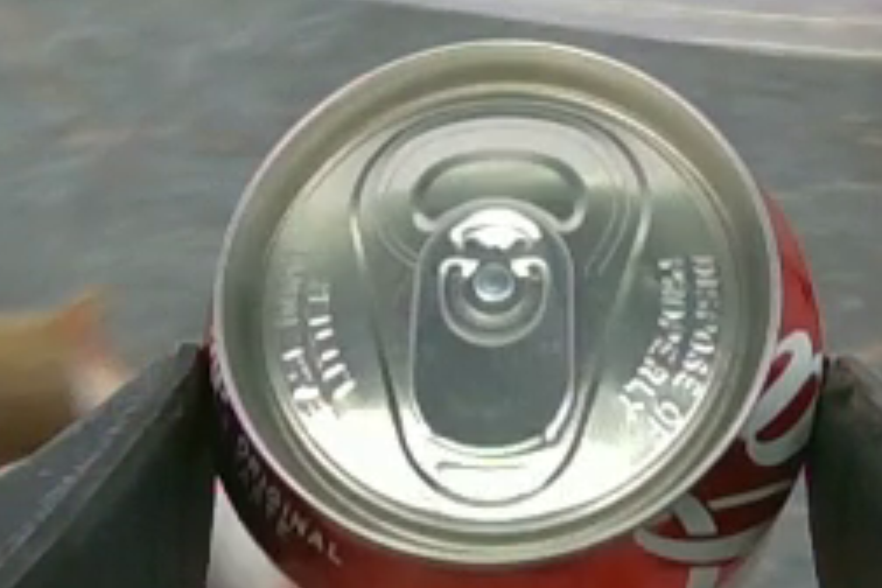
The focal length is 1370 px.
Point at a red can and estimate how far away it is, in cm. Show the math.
Position in the image: (519, 355)
Endpoints: (238, 212), (780, 513)
Apparent size = sqrt((780 - 238)^2 + (513 - 212)^2) = 620 px
Real size: about 6.0 cm
Depth = focal length * real size / apparent size = 1370 * 6.0 / 620 = 13.3 cm
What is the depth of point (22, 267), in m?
0.56
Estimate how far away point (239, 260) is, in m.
0.13
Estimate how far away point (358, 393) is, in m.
0.13
